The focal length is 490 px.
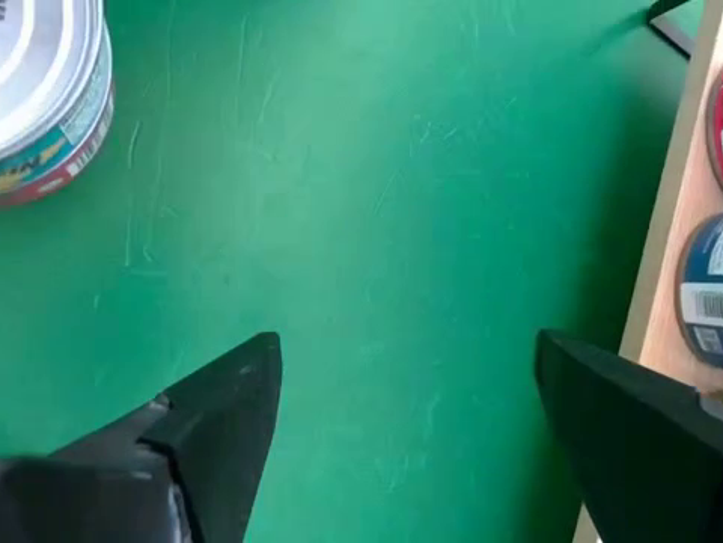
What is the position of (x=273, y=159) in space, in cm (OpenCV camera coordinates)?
(-3.6, -4.5, 19.8)

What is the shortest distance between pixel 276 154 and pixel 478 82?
0.110 meters

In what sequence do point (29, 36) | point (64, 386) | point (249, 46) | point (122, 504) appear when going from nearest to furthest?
1. point (122, 504)
2. point (29, 36)
3. point (64, 386)
4. point (249, 46)

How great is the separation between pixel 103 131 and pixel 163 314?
66mm

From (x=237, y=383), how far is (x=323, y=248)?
0.429ft

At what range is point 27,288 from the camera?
0.163 metres

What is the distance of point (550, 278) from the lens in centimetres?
25.8

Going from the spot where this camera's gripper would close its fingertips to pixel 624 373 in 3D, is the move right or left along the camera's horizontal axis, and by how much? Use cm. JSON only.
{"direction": "right", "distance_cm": 3.4}

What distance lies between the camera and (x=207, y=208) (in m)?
0.187

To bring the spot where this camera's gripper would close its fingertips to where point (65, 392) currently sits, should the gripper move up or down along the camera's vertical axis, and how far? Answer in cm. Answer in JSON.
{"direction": "down", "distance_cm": 2.4}

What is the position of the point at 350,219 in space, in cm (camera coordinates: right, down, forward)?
(-0.5, -2.2, 21.2)

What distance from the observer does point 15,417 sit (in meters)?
0.162

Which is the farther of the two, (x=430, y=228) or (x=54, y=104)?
(x=430, y=228)

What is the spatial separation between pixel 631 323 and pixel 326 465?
157 millimetres

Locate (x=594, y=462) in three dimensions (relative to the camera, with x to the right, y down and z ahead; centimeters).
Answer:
(4.0, 3.3, 8.4)

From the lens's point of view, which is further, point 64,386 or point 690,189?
point 690,189

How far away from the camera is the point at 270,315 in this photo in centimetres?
19.8

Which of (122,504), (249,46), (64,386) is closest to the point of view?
(122,504)

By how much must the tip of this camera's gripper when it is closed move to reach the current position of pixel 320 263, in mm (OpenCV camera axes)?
(-27, -22, 97)

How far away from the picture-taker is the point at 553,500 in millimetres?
261

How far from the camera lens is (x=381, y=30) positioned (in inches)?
8.58

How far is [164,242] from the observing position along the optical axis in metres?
0.181

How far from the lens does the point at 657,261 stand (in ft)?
0.762

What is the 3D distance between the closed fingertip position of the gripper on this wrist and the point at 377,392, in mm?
114

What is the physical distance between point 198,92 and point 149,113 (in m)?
0.020

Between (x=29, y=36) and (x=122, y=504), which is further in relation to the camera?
(x=29, y=36)

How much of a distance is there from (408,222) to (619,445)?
156mm
